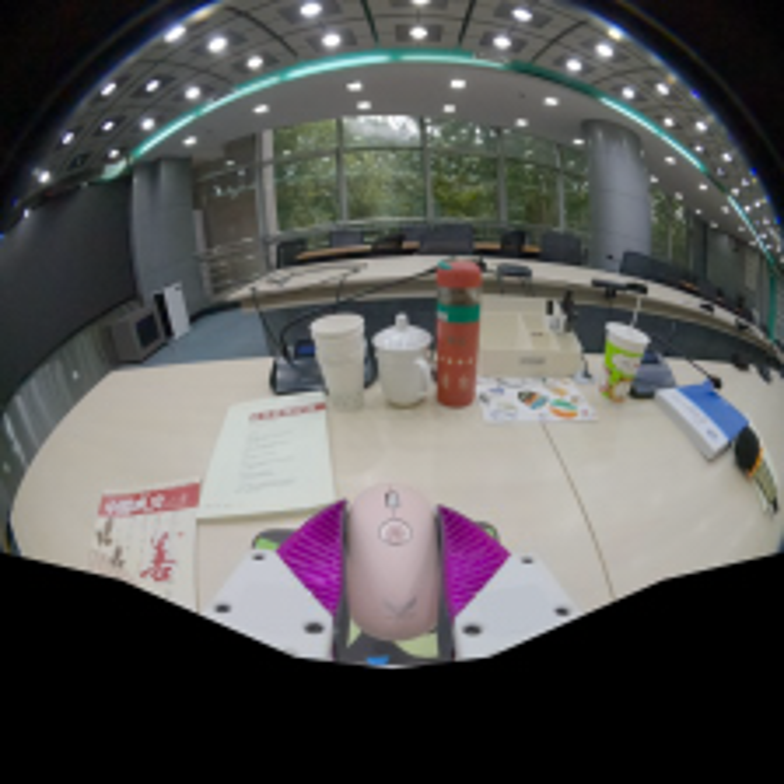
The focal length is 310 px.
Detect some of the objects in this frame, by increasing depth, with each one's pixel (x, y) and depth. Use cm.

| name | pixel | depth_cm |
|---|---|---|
| white paper document | [267, 456] | 39.1 |
| red bottle | [460, 285] | 39.2 |
| white paper cup | [624, 348] | 39.3 |
| white lidded teacup | [404, 372] | 45.1 |
| sticker sheet | [502, 400] | 49.2 |
| beige storage box | [516, 337] | 56.0 |

